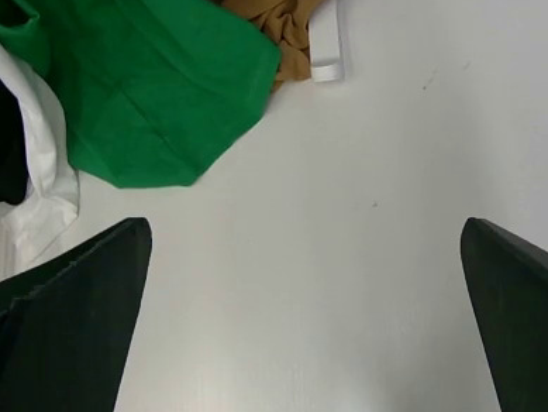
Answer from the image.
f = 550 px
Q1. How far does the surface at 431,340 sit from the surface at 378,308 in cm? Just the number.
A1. 5.0

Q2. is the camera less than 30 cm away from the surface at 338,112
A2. No.

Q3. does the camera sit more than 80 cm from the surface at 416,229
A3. No.

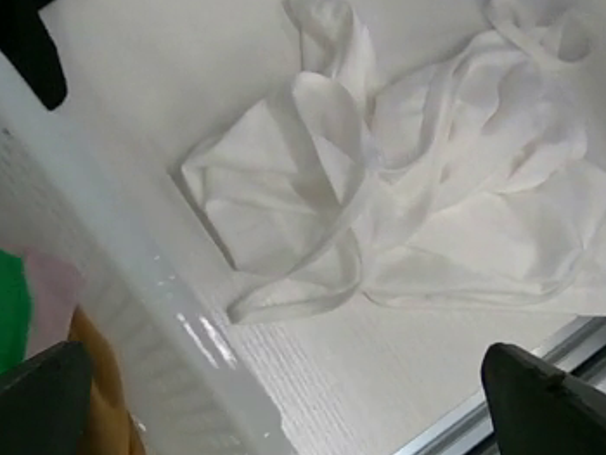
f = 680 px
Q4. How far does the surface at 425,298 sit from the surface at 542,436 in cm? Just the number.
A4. 26.0

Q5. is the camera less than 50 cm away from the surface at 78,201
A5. Yes.

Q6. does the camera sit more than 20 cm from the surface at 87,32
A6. Yes.

